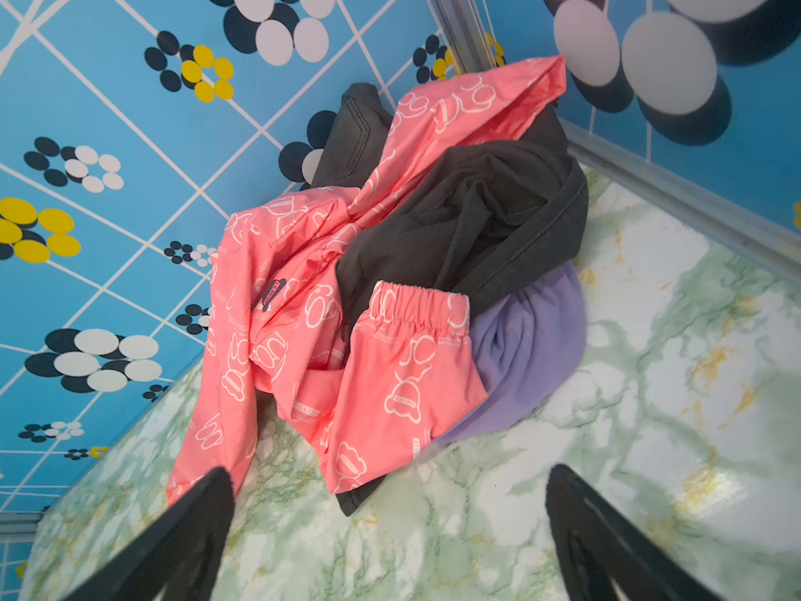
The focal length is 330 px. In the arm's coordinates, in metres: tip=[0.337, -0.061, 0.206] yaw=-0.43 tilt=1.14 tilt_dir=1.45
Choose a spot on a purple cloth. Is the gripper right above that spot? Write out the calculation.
Purple cloth: pixel (528, 334)
Where the gripper would land: (535, 506)
Error right in the picture: about 0.027 m, after correcting for the viewing angle (in raw pixels, the point is left of the landing spot)
Error up in the picture: about 0.102 m
Picture right, in the arm's axes = (cos(yaw), sin(yaw)) = (cos(-0.43), sin(-0.43)) = (0.909, -0.417)
Picture up, in the arm's axes = (-sin(yaw), cos(yaw)) = (0.417, 0.909)
Move = error right * picture right + error up * picture up = 0.027 * (0.909, -0.417) + 0.102 * (0.417, 0.909) = (0.067, 0.081) m
New position = tip + move = (0.337, -0.061) + (0.067, 0.081) = (0.404, 0.020) m
Length of the move = sqrt(0.067^2 + 0.081^2) = 0.105 m
Lined up (within 0.02 m)? 0.105 >= 0.02, so no
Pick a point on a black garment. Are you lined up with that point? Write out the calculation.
Black garment: pixel (362, 121)
Where the gripper would land: (535, 506)
Error right in the picture: about -0.093 m
Error up in the picture: about 0.384 m
Picture right, in the arm's axes = (cos(yaw), sin(yaw)) = (cos(-0.43), sin(-0.43)) = (0.909, -0.417)
Picture up, in the arm's axes = (-sin(yaw), cos(yaw)) = (0.417, 0.909)
Move = error right * picture right + error up * picture up = -0.093 * (0.909, -0.417) + 0.384 * (0.417, 0.909) = (0.076, 0.388) m
New position = tip + move = (0.337, -0.061) + (0.076, 0.388) = (0.413, 0.327) m
Length of the move = sqrt(0.076^2 + 0.388^2) = 0.395 m
Lined up (within 0.02 m)? 0.395 >= 0.02, so no
